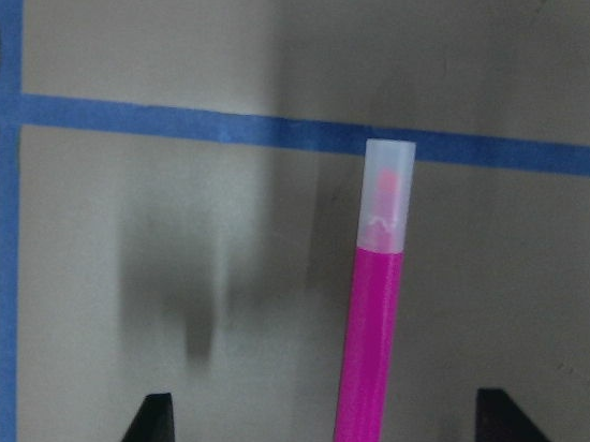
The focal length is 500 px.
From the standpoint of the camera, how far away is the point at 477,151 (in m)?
0.17

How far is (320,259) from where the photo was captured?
0.17 m

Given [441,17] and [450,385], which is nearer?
[441,17]

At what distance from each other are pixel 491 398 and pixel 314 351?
0.06 meters

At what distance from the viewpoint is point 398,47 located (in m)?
0.16

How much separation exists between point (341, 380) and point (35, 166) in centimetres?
12.8

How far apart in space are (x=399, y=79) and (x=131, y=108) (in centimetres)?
8.9

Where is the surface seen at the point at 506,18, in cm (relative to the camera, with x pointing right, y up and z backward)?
(6.8, 6.5, -16.3)

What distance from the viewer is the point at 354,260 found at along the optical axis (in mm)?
173

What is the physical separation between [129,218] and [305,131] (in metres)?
0.07

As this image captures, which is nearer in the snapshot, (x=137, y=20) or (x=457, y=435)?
(x=137, y=20)

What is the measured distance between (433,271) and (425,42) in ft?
0.25

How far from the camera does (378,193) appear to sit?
0.16 m

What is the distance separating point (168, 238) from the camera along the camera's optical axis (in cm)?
17.0

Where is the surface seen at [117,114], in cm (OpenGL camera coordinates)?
(-5.9, 3.5, -16.3)

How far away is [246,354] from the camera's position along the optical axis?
0.582ft

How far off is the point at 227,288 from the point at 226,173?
4.0 cm

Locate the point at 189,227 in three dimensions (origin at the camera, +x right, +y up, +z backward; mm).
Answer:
(-36, -2, -170)

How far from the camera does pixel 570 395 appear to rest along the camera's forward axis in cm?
18.4

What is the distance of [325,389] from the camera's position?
0.18m
